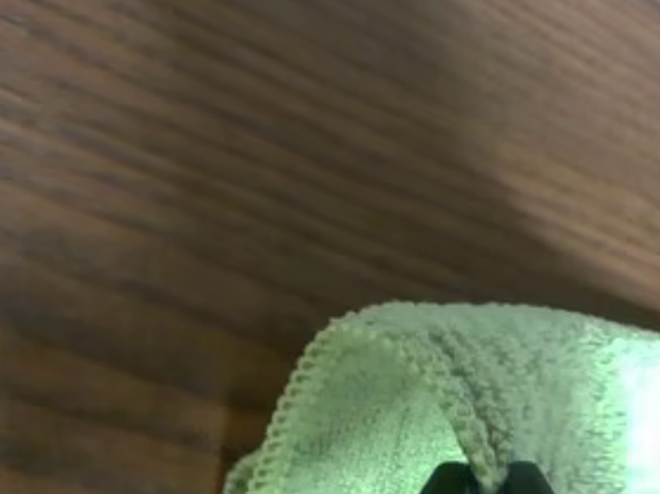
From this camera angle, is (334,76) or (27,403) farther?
(334,76)

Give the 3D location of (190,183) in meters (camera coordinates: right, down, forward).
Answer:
(-0.026, -0.012, 0.154)

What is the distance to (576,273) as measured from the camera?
18.9cm

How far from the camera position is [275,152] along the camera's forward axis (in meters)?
0.16

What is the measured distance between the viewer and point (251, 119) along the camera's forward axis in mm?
161

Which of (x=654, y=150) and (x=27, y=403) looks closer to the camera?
(x=27, y=403)

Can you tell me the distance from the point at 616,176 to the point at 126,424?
0.440 feet

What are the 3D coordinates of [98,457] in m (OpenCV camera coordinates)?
(-0.039, 0.036, 0.143)

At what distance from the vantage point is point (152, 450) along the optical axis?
14.6cm

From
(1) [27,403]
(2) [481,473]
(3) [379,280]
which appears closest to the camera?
(2) [481,473]

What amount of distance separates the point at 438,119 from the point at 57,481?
10.5 cm

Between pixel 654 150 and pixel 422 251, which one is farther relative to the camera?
pixel 654 150

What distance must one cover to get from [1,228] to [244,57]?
0.06 meters

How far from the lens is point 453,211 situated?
0.580 feet

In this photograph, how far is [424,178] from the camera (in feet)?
0.57

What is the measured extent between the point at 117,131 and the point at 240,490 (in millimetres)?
70

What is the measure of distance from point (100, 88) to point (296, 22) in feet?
0.14

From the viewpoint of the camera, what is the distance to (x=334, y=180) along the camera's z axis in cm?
16.6

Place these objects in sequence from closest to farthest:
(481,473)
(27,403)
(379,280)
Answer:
(481,473)
(27,403)
(379,280)

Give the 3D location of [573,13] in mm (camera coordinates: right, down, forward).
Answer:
(66, -64, 199)

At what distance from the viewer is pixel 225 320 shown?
154 millimetres

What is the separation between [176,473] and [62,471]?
0.02 metres

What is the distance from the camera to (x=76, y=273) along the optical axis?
145mm
